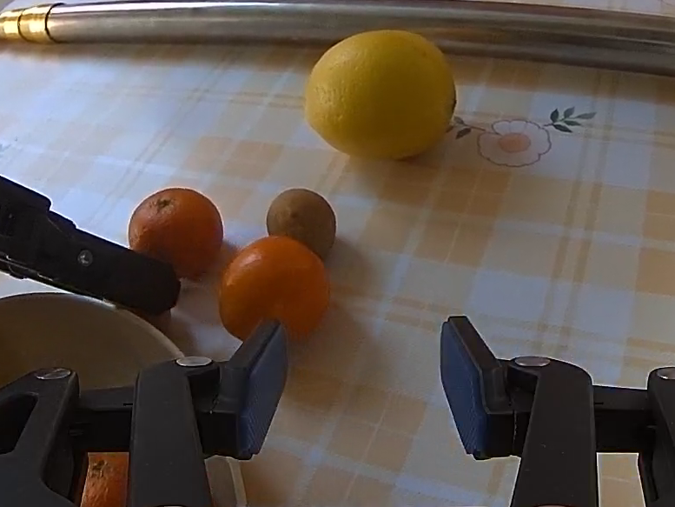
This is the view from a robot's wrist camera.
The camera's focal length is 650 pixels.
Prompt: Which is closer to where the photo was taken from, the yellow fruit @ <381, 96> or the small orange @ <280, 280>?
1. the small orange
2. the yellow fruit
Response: 1. the small orange

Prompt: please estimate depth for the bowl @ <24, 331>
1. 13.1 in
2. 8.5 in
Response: 2. 8.5 in

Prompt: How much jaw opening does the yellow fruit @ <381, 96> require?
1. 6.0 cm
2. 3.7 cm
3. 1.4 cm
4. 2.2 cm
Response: 1. 6.0 cm

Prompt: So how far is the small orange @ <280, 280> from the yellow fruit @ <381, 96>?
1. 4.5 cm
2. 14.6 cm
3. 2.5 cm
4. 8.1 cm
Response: 4. 8.1 cm

